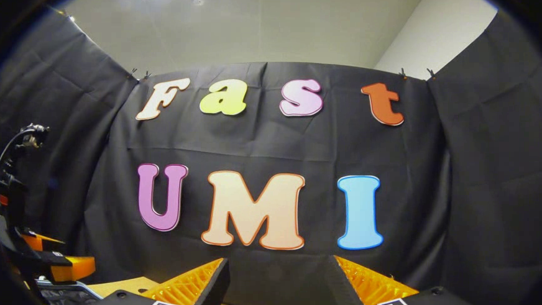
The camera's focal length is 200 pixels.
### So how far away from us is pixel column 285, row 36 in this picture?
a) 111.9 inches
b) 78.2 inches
b

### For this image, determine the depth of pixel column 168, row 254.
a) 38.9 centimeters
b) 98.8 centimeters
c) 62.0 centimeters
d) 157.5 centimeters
c

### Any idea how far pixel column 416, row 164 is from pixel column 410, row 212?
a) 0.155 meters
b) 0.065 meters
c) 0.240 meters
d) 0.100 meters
c

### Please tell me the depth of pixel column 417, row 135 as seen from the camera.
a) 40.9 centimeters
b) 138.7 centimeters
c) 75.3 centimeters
c

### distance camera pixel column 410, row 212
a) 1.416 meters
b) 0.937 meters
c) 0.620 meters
c

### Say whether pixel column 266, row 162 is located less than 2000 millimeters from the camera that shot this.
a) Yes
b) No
a

